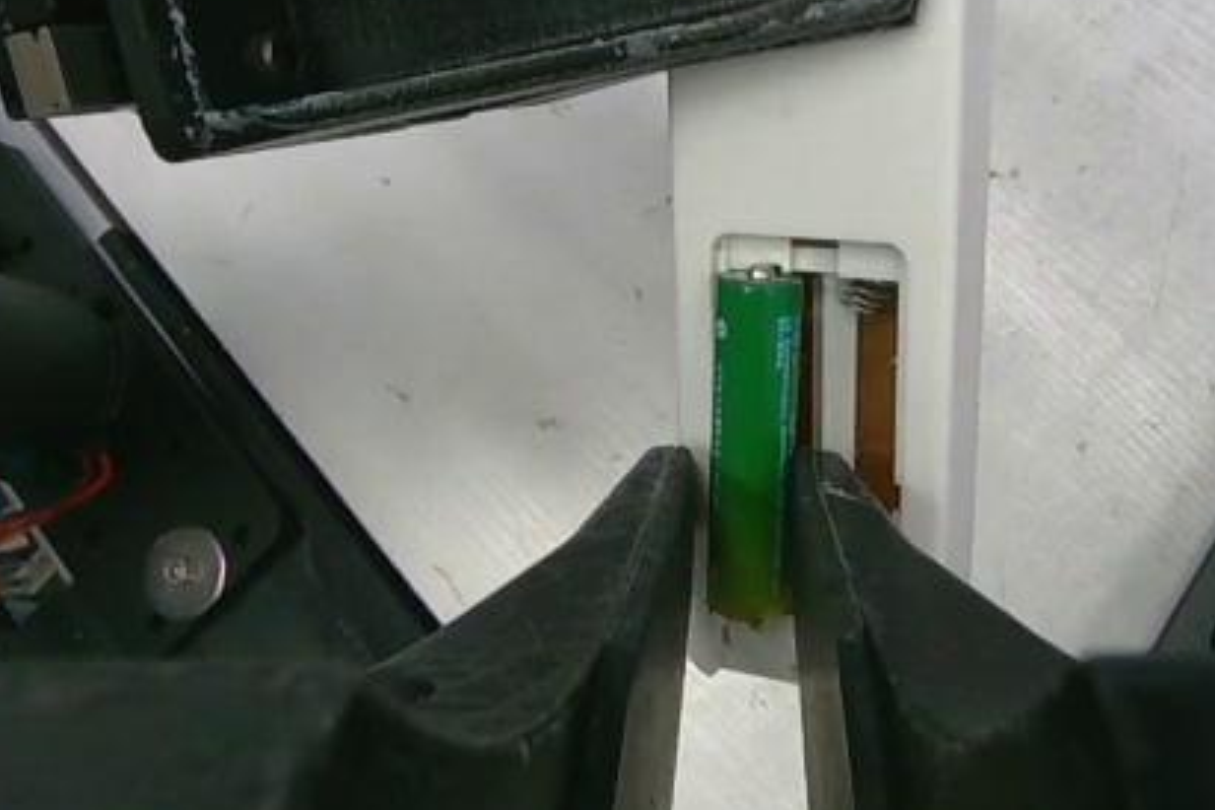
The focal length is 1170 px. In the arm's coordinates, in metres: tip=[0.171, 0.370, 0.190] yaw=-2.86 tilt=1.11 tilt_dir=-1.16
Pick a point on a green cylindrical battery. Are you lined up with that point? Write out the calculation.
Green cylindrical battery: at (758, 303)
Where the gripper would land if lowered straight down: (739, 473)
Error right in the picture ≈ 0.007 m
Error up in the picture ≈ 0.018 m
Picture right, in the arm's axes = (cos(yaw), sin(yaw)) = (cos(-2.86), sin(-2.86)) = (-0.961, -0.278)
Picture up, in the arm's axes = (-sin(yaw), cos(yaw)) = (0.278, -0.961)
Move = error right × picture right + error up × picture up = 0.007 × (-0.961, -0.278) + 0.018 × (0.278, -0.961) = (-0.002, -0.019) m
Goal = tip + move = (0.171, 0.370) + (-0.002, -0.019) = (0.169, 0.351) m
Distance to move = √((-0.002)² + (-0.019)²) = 0.019 m
Lined up (within 0.02 m)? 0.019 < 0.02, so yes
